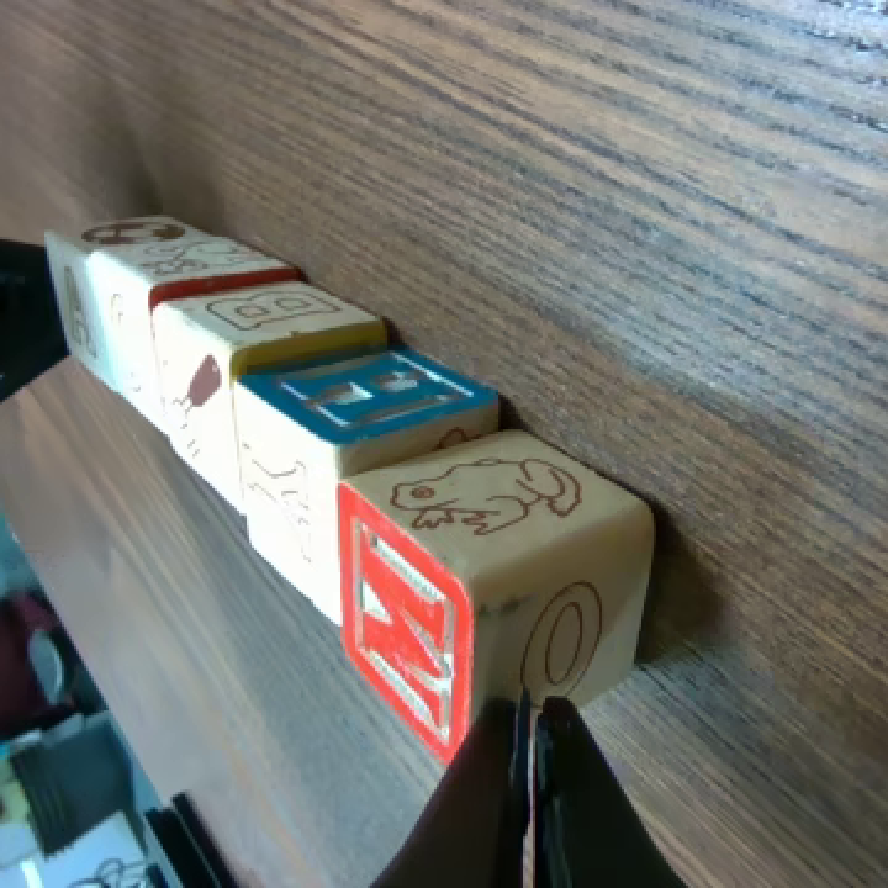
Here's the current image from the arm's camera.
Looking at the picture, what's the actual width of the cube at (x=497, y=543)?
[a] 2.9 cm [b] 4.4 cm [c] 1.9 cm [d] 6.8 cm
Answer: [b] 4.4 cm
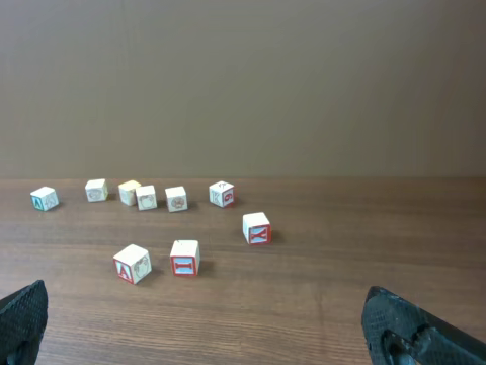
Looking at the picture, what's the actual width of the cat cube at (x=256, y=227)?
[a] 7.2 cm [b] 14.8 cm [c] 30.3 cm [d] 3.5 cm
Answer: [d] 3.5 cm
